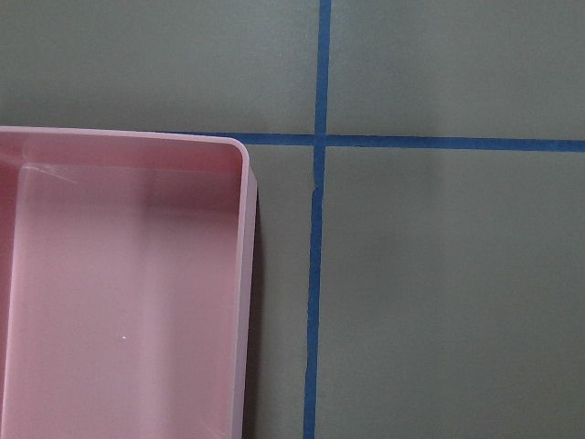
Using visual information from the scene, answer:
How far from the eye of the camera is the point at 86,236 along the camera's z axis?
0.389 m

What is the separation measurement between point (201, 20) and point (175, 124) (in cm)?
10.0

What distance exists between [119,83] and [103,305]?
0.674 feet

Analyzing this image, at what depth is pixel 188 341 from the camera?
1.251 feet

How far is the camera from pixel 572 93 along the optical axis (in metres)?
0.372

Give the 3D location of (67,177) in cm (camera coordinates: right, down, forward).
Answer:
(-21.0, -3.7, 39.1)

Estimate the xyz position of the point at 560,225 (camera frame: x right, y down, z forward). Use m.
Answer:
(0.235, 0.006, 0.370)

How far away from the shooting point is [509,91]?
0.375 meters

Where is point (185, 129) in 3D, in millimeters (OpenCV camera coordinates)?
(-100, -82, 390)

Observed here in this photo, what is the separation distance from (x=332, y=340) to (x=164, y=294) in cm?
15.7

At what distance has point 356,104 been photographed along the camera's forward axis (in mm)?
382

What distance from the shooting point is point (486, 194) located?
0.374 metres

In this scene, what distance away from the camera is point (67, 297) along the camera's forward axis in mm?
388

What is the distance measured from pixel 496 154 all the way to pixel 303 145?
0.171m

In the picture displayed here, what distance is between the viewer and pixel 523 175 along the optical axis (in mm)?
373

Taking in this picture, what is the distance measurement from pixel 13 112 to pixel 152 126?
5.33 inches

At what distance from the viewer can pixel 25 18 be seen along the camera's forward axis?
1.317ft

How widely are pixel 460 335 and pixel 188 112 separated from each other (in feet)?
1.036
